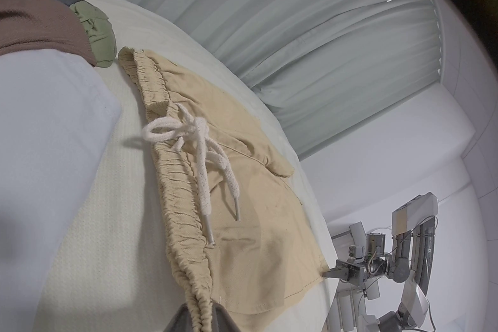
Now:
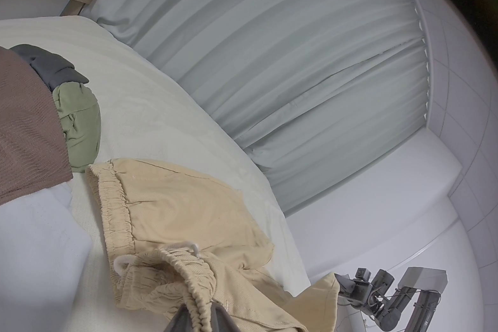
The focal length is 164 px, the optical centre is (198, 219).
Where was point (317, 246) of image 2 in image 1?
[330, 191]
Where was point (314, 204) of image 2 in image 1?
[327, 148]
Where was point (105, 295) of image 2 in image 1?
[138, 157]
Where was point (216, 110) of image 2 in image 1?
[218, 48]
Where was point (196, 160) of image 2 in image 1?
[208, 80]
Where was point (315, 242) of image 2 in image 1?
[328, 187]
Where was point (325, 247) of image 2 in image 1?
[338, 193]
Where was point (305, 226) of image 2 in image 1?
[318, 171]
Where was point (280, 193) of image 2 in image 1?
[291, 136]
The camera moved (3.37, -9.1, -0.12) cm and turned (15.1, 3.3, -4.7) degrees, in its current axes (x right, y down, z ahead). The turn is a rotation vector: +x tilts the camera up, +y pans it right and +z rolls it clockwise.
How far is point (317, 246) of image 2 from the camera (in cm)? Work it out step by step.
Same point in image 1: (330, 191)
Lens distortion: too large to triangulate
Estimated depth: about 178.3 cm
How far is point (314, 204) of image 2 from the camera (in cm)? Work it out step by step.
Same point in image 1: (327, 148)
Lens distortion: too large to triangulate
Estimated depth: about 185.2 cm
